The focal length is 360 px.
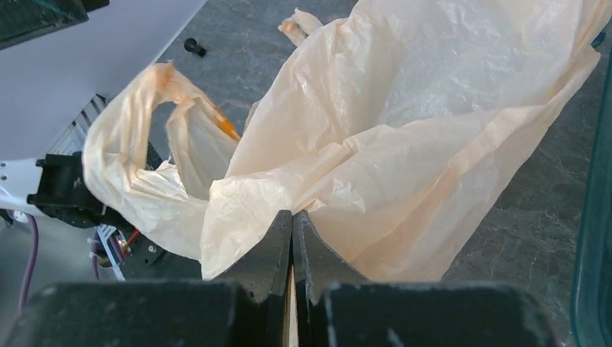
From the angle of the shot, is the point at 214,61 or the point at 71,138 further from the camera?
the point at 71,138

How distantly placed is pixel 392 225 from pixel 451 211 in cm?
3.1

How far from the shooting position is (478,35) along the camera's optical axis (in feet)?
0.681

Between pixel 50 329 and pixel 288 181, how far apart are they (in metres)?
0.132

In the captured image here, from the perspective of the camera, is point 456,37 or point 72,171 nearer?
point 456,37

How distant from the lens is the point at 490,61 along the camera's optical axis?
0.200m

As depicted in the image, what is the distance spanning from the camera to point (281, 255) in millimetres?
93

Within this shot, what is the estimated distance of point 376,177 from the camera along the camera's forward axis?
6.16 inches

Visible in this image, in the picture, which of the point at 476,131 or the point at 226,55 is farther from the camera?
the point at 226,55

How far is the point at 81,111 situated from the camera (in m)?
0.716

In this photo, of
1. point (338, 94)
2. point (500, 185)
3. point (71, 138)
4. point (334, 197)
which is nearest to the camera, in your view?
point (334, 197)

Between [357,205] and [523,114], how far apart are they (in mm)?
92

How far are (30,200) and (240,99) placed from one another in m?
0.299

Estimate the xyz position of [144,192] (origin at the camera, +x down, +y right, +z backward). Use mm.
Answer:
(11, -93, -203)

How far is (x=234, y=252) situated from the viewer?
0.167 meters

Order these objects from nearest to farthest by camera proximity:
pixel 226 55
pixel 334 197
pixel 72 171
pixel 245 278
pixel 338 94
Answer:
pixel 245 278 → pixel 334 197 → pixel 338 94 → pixel 72 171 → pixel 226 55

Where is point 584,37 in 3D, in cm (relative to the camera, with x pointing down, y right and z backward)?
(-7.0, 14.2, -18.6)

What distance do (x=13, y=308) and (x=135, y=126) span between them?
0.628 metres

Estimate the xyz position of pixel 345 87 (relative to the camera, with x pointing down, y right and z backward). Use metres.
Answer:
(-0.050, 0.023, -0.211)

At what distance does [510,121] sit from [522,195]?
0.212 metres

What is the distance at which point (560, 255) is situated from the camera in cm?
31.8

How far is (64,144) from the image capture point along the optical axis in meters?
0.705

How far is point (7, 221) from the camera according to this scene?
698 millimetres
